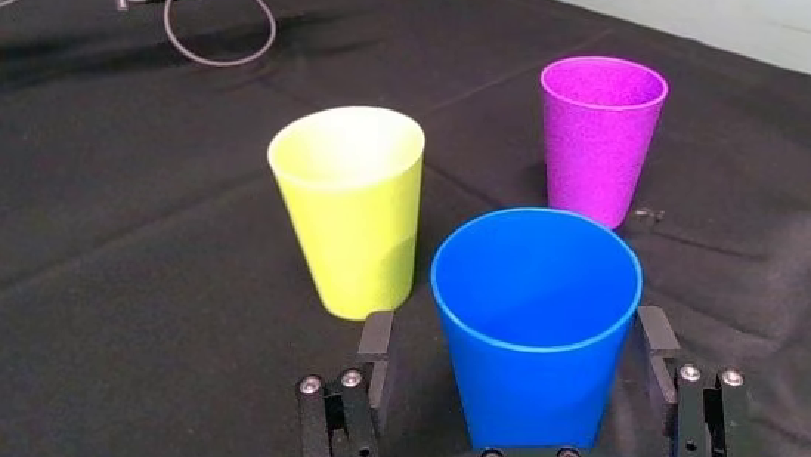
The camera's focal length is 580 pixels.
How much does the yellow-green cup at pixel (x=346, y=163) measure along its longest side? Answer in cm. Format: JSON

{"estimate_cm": 9.3}

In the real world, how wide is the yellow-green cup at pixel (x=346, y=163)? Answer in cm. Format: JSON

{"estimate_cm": 5.4}

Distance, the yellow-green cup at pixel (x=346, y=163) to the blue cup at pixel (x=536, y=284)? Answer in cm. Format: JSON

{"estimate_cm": 11.1}

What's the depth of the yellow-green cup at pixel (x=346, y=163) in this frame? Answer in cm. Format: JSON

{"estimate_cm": 27.1}

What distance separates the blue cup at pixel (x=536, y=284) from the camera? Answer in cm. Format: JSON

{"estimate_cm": 21.1}

